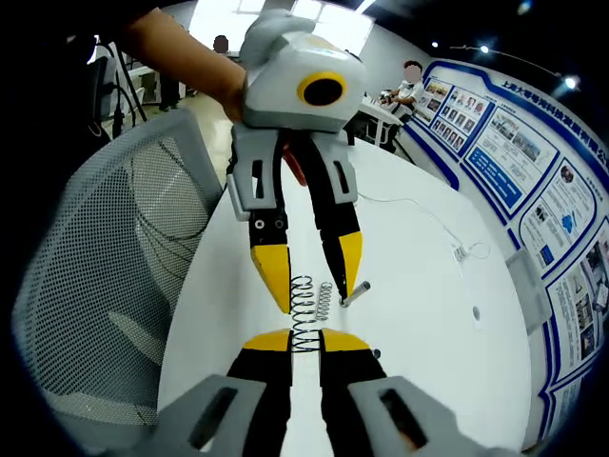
- Looking at this photo, is the point at x=378, y=182 or the point at x=176, y=106 farther from where the picture was taken? Answer in a sentence.
- The point at x=176, y=106 lies farther out.
- how far past the point at x=391, y=219 is the point at x=389, y=107, depth-wise
In cm, please. Tell me briefly.
- Just about 163.5 cm.
- is the point at x=173, y=336 behind the point at x=235, y=138 depth-wise
(Y/N)
- Y
- Report the depth value at the point at x=205, y=101. In cm, please. Tell me briefly.
- Somewhere near 255.3 cm.
